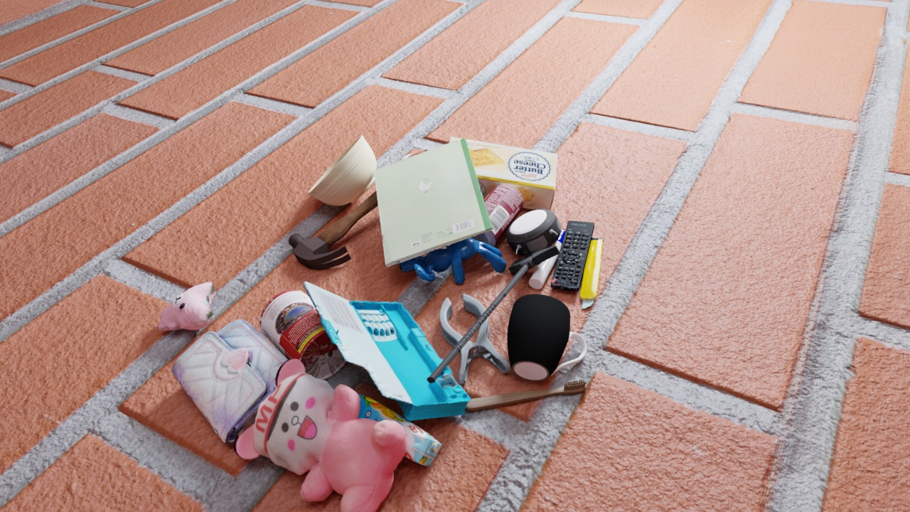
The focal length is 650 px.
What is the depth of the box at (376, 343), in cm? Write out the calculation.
Endpoints: (304, 282), (463, 412)
True size ≈ 27.8 cm
Size in the image = √((463 - 304)² + (412 - 282)²) = 205 px
Distance = focal length × true size / size in the image = 650 × 27.8 / 205 = 88.1 cm
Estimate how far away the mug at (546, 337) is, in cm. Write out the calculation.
Endpoints: (542, 294), (542, 379)
True size ≈ 11.8 cm
Size in the image = 379 - 294 = 85 px
Distance = focal length × true size / size in the image = 650 × 11.8 / 85 = 90.2 cm
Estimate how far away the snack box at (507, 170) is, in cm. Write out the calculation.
Endpoints: (473, 166), (556, 180)
True size ≈ 15.6 cm
Size in the image = √((556 - 473)² + (180 - 166)²) = 84 px
Distance = focal length × true size / size in the image = 650 × 15.6 / 84 = 120.7 cm
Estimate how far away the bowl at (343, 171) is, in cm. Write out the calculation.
Endpoints: (316, 199), (370, 146)
True size ≈ 14.4 cm
Size in the image = √((370 - 316)² + (199 - 146)²) = 76 px
Distance = focal length × true size / size in the image = 650 × 14.4 / 76 = 123.2 cm
